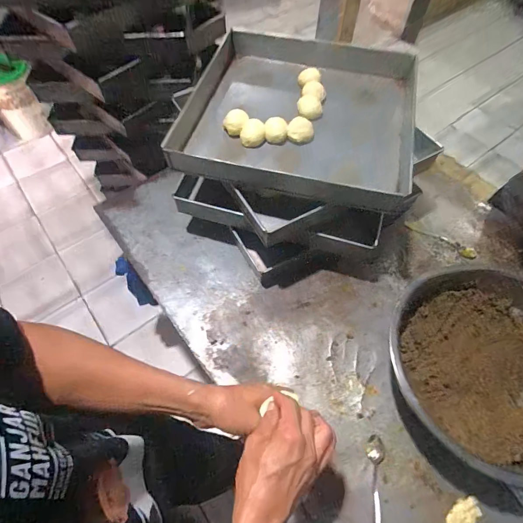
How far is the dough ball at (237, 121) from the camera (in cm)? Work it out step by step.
Edges: (241, 109), (227, 134)
True size ≈ 6.1 cm
Size in pixels = √((241 − 227)² + (134 − 109)²) = 29 px
Focal length ≈ 330 px
Depth = focal length × true size / size in pixels = 330 × 6.1 / 29 = 69.4 cm
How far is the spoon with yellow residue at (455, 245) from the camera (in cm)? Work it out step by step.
Edges: (405, 226), (477, 255)
True size ≈ 18.6 cm
Size in pixels = √((477 − 405)² + (255 − 226)²) = 78 px
Depth = focal length × true size / size in pixels = 330 × 18.6 / 78 = 78.7 cm
